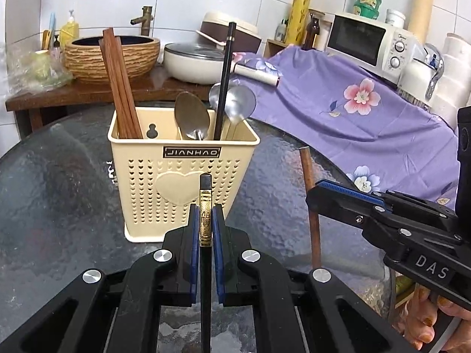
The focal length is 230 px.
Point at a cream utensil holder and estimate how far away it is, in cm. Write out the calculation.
Position in the image: (159, 170)
Endpoints: (117, 180), (251, 156)
Size in pixels = sqrt((251 - 117)^2 + (180 - 156)^2) = 136 px
Actual size: about 13.3 cm
Depth = focal length * actual size / size in pixels = 230 * 13.3 / 136 = 22.5 cm
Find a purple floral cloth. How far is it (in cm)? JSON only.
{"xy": [384, 141], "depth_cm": 61.5}
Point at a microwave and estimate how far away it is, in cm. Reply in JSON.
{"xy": [382, 48], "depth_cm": 67.1}
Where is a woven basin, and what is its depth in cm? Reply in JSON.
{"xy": [84, 62], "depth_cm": 65.1}
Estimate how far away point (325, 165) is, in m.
0.506
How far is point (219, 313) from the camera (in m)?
0.208
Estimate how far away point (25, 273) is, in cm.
18.8
